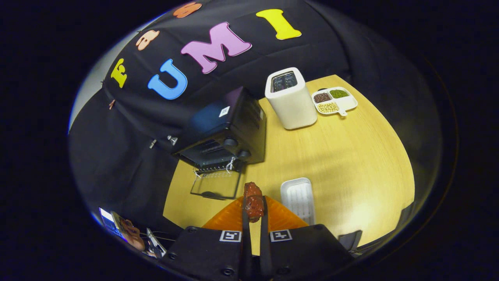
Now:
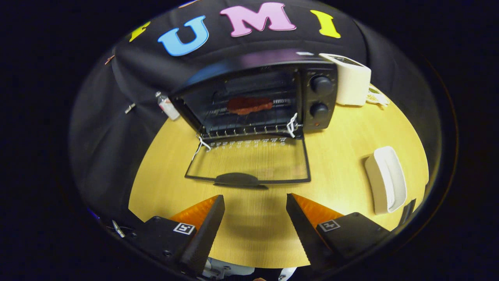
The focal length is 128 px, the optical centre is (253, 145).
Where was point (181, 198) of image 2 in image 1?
[193, 204]
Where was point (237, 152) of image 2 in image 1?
[217, 177]
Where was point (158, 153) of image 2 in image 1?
[180, 177]
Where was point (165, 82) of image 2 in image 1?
[173, 121]
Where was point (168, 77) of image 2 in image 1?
[173, 115]
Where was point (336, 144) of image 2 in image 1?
[270, 171]
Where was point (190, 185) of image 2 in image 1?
[197, 197]
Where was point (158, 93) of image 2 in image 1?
[168, 135]
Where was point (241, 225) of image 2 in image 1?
hidden
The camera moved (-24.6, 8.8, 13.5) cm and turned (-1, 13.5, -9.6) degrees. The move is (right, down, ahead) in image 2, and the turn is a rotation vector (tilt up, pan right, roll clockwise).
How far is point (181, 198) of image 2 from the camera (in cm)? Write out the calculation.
In image 1: (193, 204)
Lens distortion: too large to triangulate
Depth by eye ≈ 27.8 cm
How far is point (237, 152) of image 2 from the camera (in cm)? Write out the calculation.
In image 1: (217, 177)
Lens distortion: too large to triangulate
Depth by eye ≈ 31.4 cm
